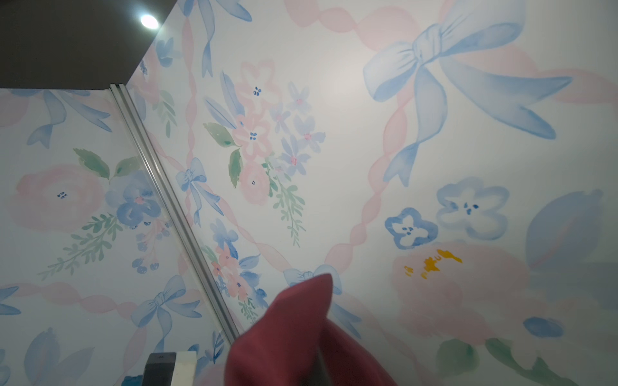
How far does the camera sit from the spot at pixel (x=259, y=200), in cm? 46
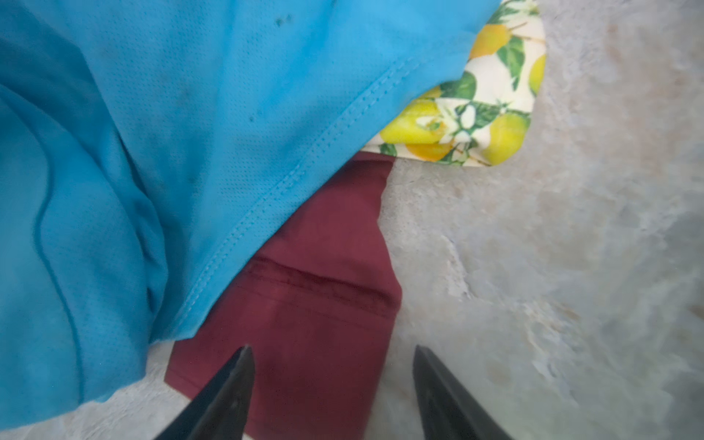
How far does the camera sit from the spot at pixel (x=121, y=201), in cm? 10
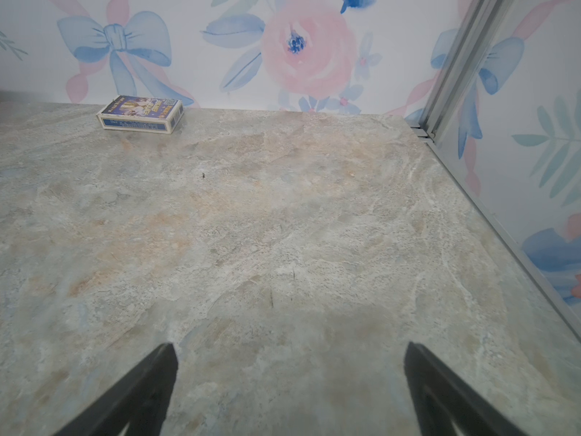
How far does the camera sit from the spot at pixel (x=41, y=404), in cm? 14
